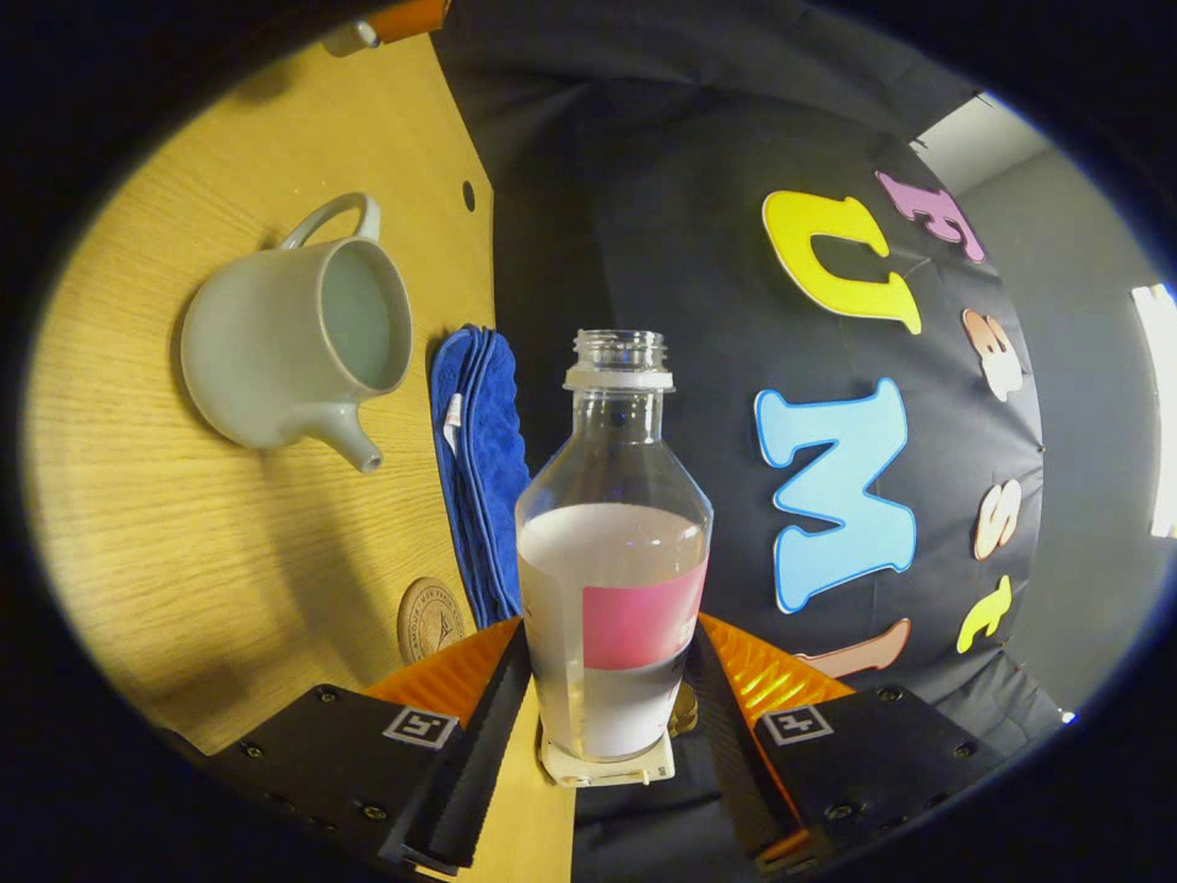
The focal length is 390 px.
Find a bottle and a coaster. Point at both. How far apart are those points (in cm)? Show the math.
Bottle: at (611, 507), depth: about 9.0 cm
Coaster: at (432, 627), depth: about 22.7 cm
Gap in the image plane: about 17.2 cm
Depth gap = 22.7 - 9.0 = 13.7 cm
Straight-line distance = sqrt(gap in the image plane^2 + depth gap^2) = sqrt(17.2^2 + 13.7^2) = 22.0 cm
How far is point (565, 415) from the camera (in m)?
0.51
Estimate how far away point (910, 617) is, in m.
0.53
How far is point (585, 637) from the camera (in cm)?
9.0
